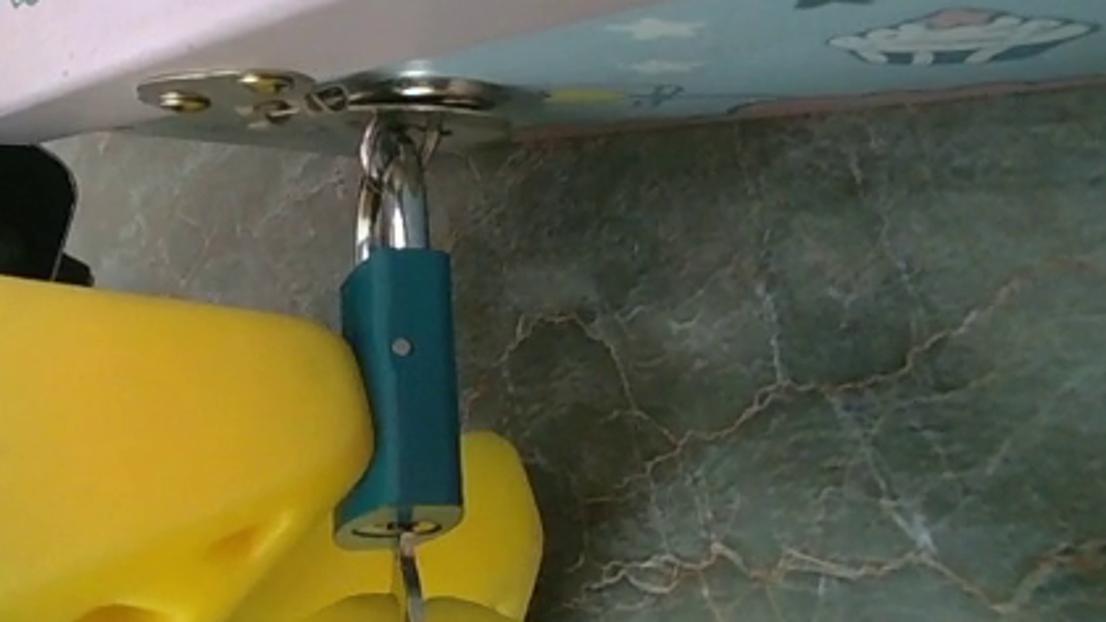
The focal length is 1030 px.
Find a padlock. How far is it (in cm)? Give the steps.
Pixel: (398, 296)
Edge pixels: (398, 122), (398, 541)
Size in the image = 541 - 122 = 419 px
Real size ≈ 4.0 cm
Depth = focal length · real size / size in the image = 1030 · 4.0 / 419 = 9.8 cm
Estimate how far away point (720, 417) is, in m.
0.125
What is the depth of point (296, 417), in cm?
8.8
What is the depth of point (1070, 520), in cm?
9.4
